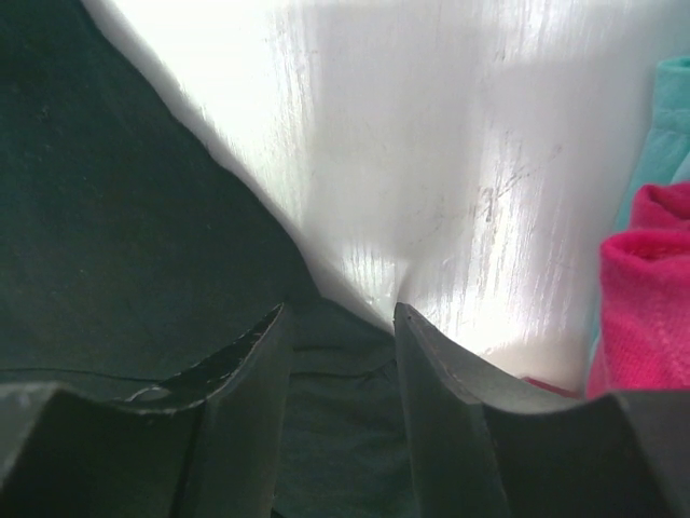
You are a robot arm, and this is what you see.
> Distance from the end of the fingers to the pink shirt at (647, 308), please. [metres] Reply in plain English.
Something like 0.098 m.
